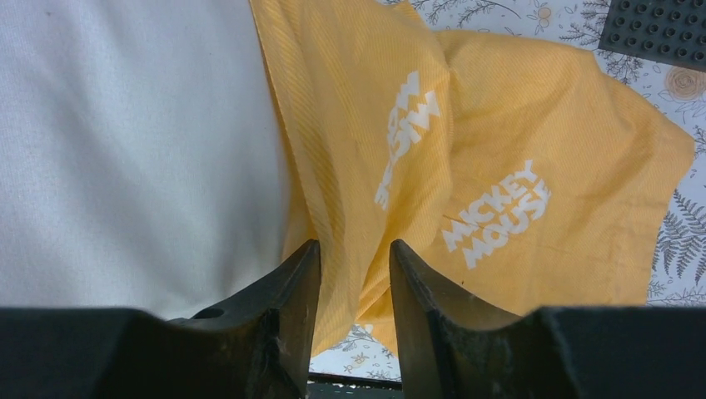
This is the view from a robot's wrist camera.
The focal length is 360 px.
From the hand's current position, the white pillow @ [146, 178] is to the left.
